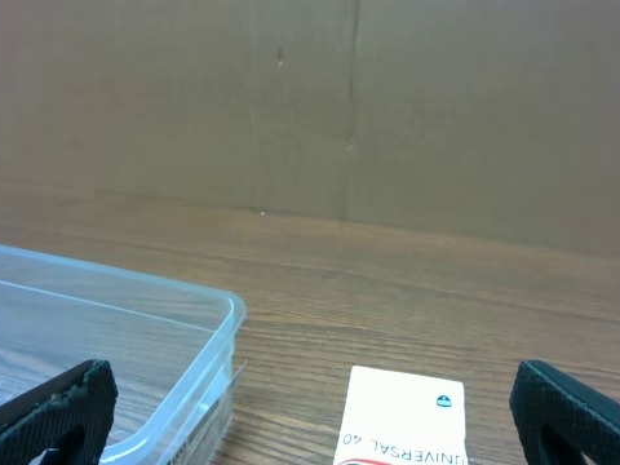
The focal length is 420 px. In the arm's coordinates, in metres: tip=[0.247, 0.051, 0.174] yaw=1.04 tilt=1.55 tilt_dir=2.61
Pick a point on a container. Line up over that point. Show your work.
Container: pixel (14, 311)
Where the gripper would land: below the image
Error right in the image: about -0.260 m
Error up in the image: about 0.229 m
Image right, in the arm's axes = (cos(yaw), sin(yaw)) = (cos(1.04), sin(1.04)) = (0.506, 0.862)
Image up, in the arm's axes = (-sin(yaw), cos(yaw)) = (-0.862, 0.506)
Move = error right * image right + error up * image up = -0.260 * (0.506, 0.862) + 0.229 * (-0.862, 0.506) = (-0.329, -0.108) m
Target = tip + move = (0.247, 0.051) + (-0.329, -0.108) = (-0.082, -0.057) m
Distance to move = sqrt((-0.329)^2 + (-0.108)^2) = 0.346 m
Already lined up (within 0.02 m)? 0.346 >= 0.02, so no
